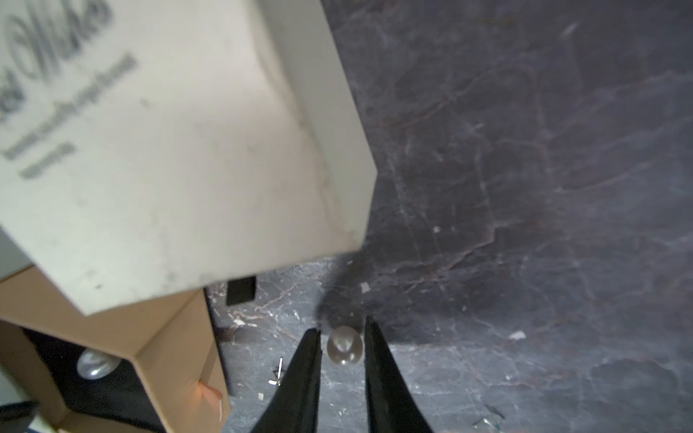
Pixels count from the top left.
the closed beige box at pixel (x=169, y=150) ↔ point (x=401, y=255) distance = 6.6 centimetres
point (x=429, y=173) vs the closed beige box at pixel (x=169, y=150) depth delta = 2.8 centimetres
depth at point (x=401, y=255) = 7.8 centimetres
